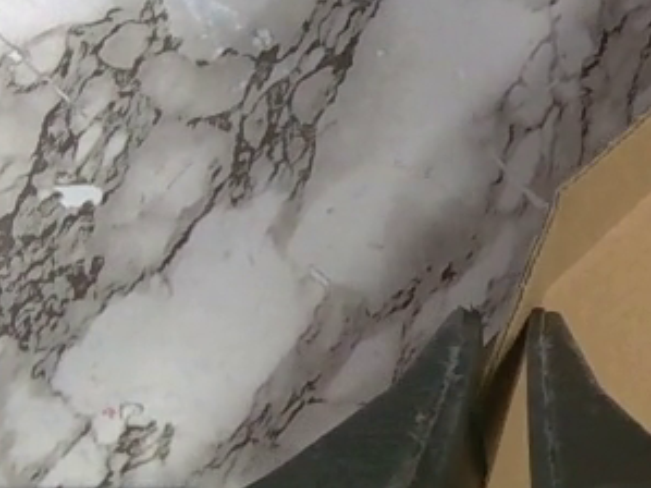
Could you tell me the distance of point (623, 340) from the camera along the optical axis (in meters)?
0.193

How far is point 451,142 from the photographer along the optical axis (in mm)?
249

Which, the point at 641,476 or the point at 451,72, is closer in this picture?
the point at 641,476

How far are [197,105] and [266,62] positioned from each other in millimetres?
20

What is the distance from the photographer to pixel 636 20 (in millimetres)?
262

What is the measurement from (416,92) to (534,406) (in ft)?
0.511

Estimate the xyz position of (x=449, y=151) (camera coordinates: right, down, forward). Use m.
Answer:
(0.033, -0.024, 0.249)

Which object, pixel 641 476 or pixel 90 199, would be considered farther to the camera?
pixel 90 199

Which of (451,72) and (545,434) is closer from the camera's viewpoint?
(545,434)

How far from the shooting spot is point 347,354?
0.802 ft

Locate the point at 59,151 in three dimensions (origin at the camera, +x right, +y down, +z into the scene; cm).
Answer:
(-5.7, -2.1, 22.8)

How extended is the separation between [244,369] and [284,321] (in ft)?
0.047

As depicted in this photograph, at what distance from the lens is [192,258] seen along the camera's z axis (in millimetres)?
235

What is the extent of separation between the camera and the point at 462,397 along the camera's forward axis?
0.107 metres

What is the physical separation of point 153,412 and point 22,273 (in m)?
0.042

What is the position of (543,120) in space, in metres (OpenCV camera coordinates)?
(0.060, -0.034, 0.255)

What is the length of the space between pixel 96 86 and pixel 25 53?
1.6cm

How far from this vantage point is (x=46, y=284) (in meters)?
0.228

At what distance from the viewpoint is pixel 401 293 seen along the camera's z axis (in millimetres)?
247

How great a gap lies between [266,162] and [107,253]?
0.136ft

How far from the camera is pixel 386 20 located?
0.244 meters
